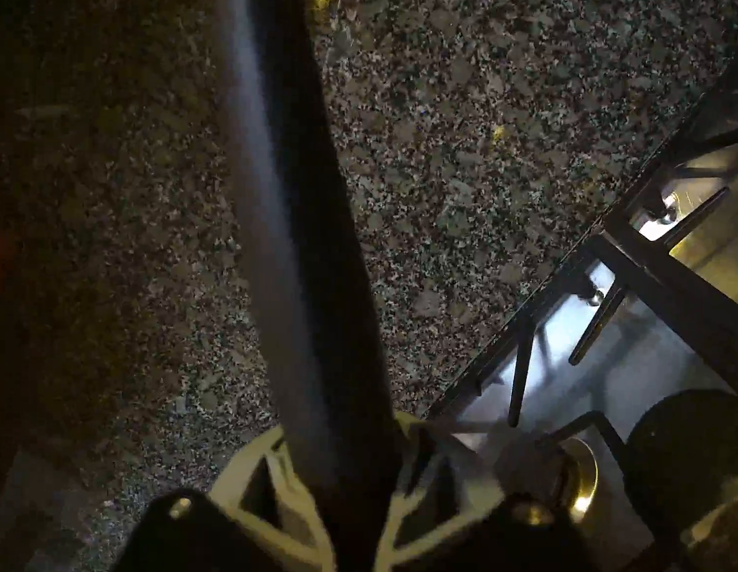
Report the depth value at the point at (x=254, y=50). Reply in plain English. 3.1 in from the camera.
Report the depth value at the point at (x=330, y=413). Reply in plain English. 3.3 in from the camera.
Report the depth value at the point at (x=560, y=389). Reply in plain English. 13.1 in from the camera.
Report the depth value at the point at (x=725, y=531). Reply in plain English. 3.1 in from the camera.
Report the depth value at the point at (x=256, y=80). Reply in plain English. 3.1 in from the camera.
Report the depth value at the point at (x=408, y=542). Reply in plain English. 3.0 in from the camera.
